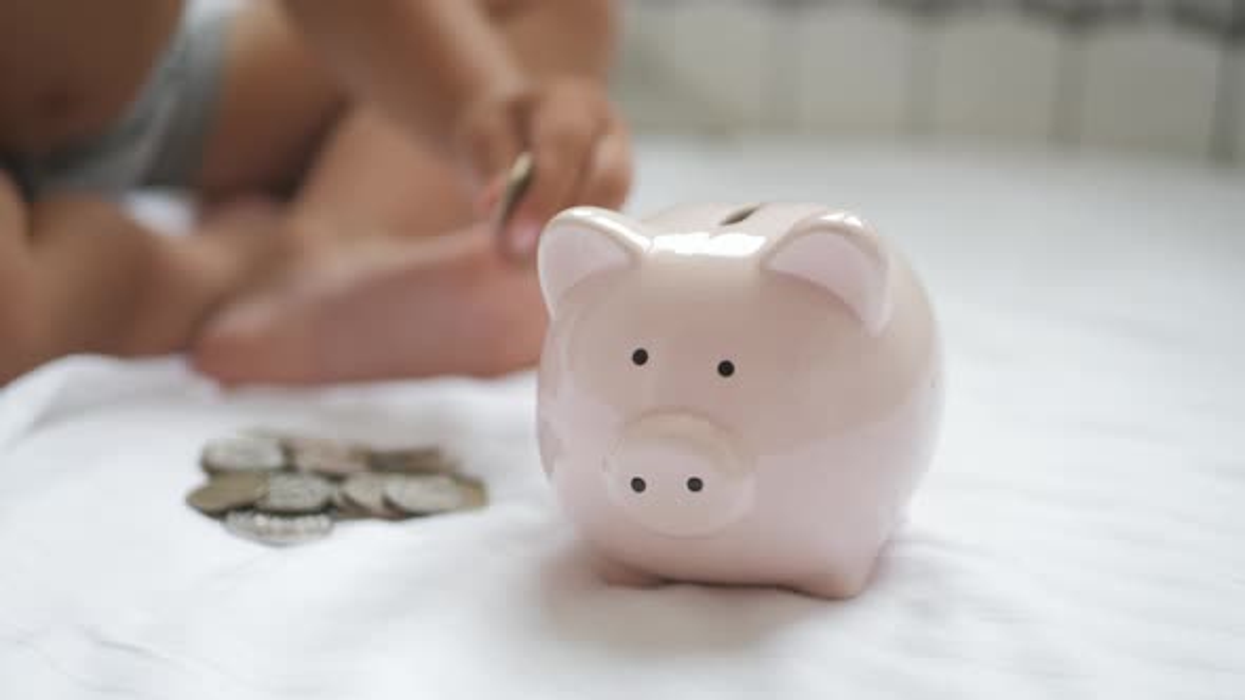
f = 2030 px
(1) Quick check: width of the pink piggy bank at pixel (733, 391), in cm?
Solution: Around 9.0 cm, I'd say.
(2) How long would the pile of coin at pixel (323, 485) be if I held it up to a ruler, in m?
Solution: 0.071 m end to end.
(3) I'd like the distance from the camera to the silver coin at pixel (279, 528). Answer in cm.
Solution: Approximately 46.7 cm.
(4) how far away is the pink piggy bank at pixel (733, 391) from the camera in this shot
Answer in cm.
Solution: About 41.6 cm from the camera.
